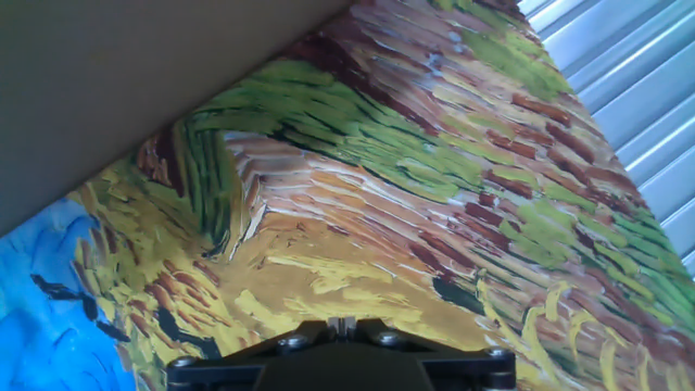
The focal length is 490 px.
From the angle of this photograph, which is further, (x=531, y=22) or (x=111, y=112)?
(x=531, y=22)

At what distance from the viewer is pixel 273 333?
0.410m

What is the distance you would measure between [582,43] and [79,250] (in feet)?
1.514

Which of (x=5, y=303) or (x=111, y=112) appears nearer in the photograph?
(x=111, y=112)

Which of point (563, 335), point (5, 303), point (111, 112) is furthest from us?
point (563, 335)

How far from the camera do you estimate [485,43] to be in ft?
1.410

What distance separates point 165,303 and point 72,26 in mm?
219

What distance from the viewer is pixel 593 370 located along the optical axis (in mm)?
437

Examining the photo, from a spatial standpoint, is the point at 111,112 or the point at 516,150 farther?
the point at 516,150

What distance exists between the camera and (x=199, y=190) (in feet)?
1.327

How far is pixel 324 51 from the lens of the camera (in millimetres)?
415

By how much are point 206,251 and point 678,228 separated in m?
0.418

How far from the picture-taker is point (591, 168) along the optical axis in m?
0.438

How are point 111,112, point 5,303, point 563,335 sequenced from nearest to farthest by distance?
1. point 111,112
2. point 5,303
3. point 563,335

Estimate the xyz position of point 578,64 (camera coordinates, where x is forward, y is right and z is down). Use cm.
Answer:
(43.8, 20.2, -11.2)

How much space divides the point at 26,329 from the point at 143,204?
0.134 m

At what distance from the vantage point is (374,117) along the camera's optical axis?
16.55 inches

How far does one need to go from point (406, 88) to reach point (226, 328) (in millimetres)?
253

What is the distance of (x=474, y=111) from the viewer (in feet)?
1.406

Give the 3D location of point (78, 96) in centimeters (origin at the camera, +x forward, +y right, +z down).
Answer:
(33.4, -18.4, -6.4)

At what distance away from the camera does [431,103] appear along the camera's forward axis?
0.425 m

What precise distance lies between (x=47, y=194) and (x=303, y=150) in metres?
0.204

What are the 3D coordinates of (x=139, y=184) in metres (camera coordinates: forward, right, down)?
(0.398, -0.171, -0.005)
